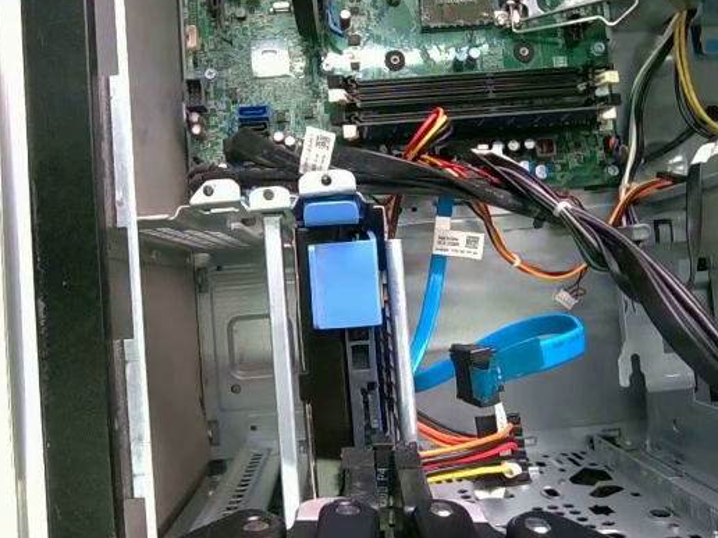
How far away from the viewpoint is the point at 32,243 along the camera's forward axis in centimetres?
14.8

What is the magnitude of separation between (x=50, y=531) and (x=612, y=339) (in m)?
0.297

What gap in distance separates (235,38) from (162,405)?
0.204 meters

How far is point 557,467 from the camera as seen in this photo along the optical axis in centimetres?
29.4

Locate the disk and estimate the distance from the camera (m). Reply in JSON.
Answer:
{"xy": [344, 282], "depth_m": 0.168}

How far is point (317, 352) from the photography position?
17.1 centimetres

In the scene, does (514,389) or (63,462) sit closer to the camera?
(63,462)

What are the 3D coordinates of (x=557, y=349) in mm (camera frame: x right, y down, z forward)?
(67, 27, 189)

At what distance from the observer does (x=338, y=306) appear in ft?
0.549

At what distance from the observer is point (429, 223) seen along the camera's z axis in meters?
0.324

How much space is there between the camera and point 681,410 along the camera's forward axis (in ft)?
0.936

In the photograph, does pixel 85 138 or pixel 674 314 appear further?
pixel 674 314

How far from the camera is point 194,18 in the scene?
308mm

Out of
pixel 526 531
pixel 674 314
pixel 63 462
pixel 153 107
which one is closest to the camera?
pixel 526 531

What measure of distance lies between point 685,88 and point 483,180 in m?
0.131

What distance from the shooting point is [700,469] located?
271 mm

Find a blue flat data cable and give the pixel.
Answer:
[516, 339]

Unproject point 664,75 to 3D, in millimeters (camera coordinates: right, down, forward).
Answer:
(178, -113, 320)

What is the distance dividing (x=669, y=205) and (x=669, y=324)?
0.288ft
